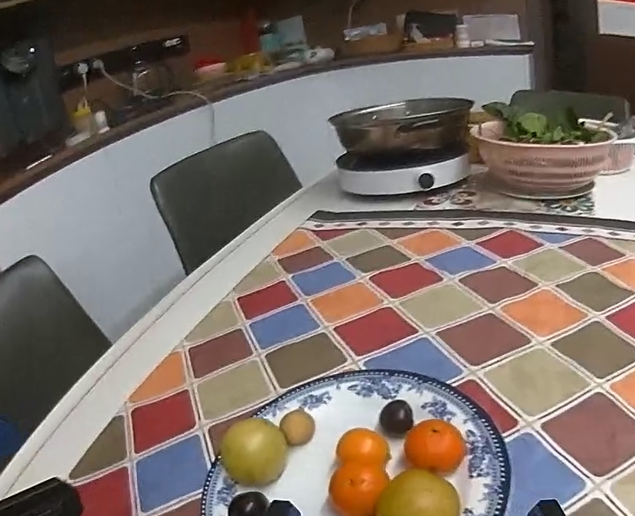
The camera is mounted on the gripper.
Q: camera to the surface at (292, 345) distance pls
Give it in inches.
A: 18.9 inches
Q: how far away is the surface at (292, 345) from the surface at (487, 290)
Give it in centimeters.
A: 21.7 centimeters
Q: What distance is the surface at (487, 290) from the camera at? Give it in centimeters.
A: 49.1 centimeters
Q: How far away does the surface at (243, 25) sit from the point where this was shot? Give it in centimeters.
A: 219.7 centimeters
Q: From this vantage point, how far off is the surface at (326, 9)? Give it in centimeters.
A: 213.6 centimeters
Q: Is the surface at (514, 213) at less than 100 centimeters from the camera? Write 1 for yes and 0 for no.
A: 1
